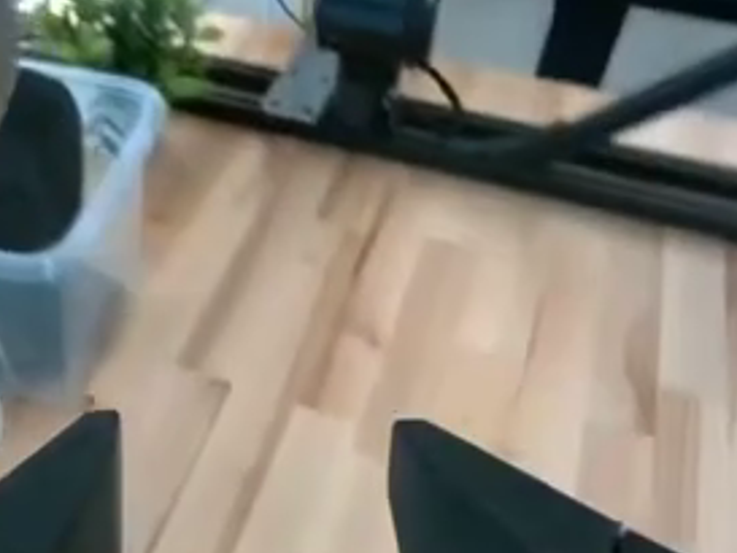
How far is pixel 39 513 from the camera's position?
7.2cm

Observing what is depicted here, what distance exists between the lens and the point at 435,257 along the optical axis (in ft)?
2.417

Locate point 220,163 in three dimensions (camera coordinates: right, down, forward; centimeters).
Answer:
(-13.3, -10.1, 77.1)

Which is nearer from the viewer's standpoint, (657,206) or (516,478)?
(516,478)

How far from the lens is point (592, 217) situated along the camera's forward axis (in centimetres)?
81.5

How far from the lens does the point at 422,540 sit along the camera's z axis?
0.321ft

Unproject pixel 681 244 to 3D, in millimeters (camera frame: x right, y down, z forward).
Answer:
(258, -26, 809)

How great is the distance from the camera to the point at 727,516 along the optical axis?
0.613 meters

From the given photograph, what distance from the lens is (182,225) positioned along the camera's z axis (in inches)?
27.67

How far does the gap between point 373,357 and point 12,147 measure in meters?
0.294

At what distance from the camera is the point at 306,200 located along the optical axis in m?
0.757

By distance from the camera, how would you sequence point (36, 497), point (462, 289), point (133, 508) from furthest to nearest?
point (462, 289), point (133, 508), point (36, 497)

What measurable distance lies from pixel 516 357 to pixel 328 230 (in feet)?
0.593

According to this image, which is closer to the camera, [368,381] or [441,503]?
[441,503]

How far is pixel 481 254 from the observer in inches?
29.55

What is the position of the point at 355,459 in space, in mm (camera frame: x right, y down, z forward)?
(-11, 120, 578)

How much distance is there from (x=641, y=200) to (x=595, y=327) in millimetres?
140

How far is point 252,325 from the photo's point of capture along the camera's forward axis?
0.642m

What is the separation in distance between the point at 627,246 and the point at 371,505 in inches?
14.10

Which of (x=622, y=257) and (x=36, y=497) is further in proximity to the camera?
(x=622, y=257)

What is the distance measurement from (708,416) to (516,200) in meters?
0.242

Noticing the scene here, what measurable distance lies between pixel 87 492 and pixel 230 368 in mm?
538

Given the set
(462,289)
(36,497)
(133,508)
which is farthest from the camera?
(462,289)
